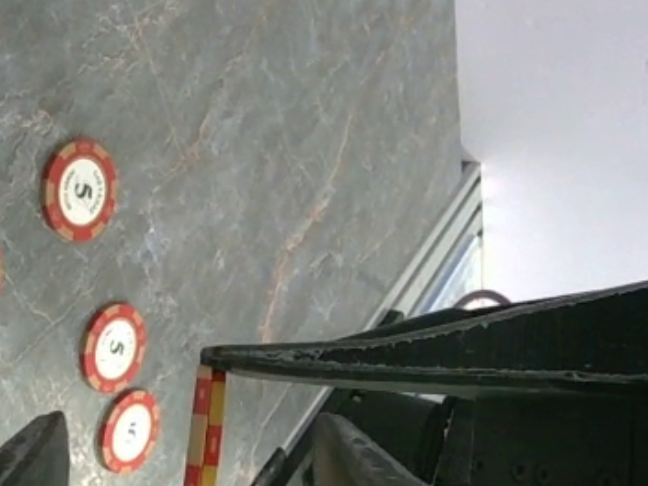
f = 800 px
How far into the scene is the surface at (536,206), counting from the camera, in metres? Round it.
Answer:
roughly 0.77 metres
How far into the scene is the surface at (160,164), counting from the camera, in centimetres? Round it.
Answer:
roughly 35 centimetres
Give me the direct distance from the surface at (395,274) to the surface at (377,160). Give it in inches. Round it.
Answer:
roughly 4 inches
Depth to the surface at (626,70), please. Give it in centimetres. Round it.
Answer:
roughly 67 centimetres
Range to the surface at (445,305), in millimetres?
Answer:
roughly 746 millimetres
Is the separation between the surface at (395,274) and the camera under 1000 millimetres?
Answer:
yes
